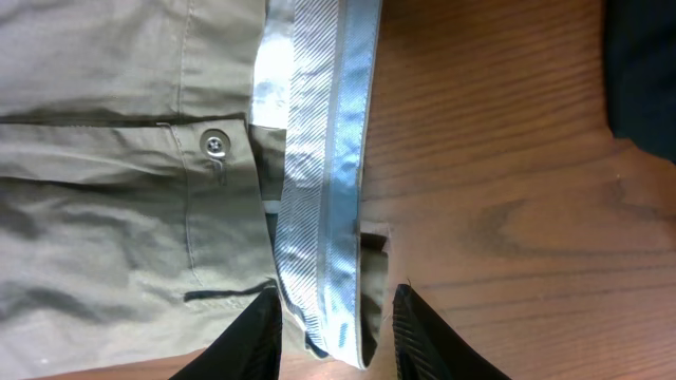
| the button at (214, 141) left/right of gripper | Left |
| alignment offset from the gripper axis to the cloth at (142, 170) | Left 10.4 centimeters / up 0.4 centimeters |
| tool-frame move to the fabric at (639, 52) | Right 14.3 centimeters / up 6.3 centimeters / forward 10.2 centimeters |
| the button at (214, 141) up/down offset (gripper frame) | Up 2.0 centimeters |
